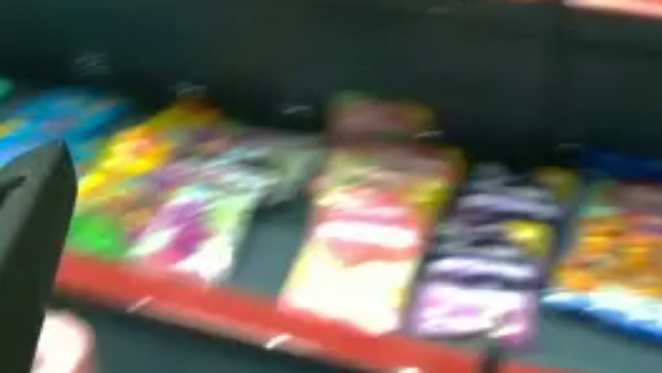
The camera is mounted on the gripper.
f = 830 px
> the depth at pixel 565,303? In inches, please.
about 30.1 in
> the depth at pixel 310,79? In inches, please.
about 39.6 in
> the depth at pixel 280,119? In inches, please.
about 41.4 in
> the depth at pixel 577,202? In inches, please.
about 33.7 in
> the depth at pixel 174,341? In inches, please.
about 49.2 in
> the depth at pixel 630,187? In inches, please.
about 34.2 in
